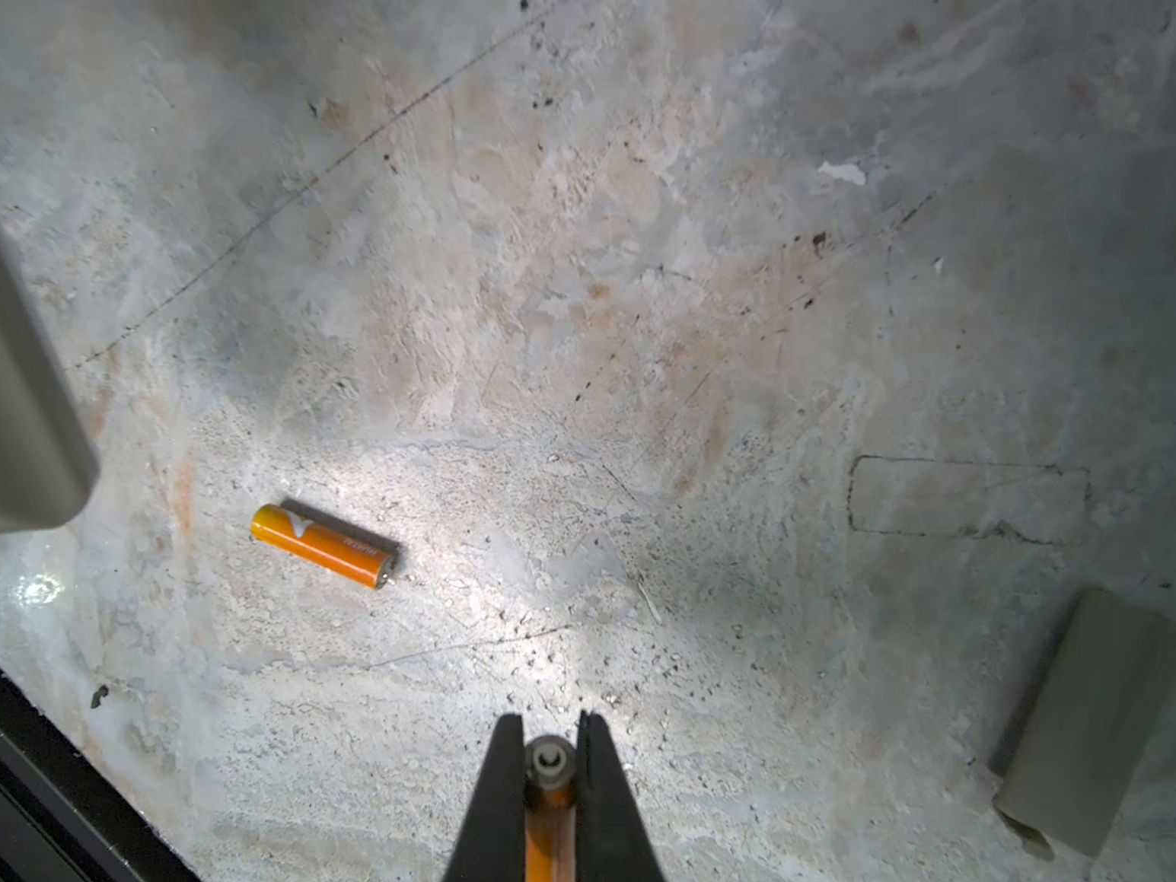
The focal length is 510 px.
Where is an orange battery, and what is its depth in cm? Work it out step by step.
Location: (277, 527)
Edges: (253, 516), (388, 573)
Size in the image = √((388 - 253)² + (573 - 516)²) = 147 px
True size ≈ 4.4 cm
Depth = focal length · true size / size in the image = 510 · 4.4 / 147 = 15.3 cm
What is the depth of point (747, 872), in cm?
14.4
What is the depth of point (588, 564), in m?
0.146
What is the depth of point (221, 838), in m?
0.174
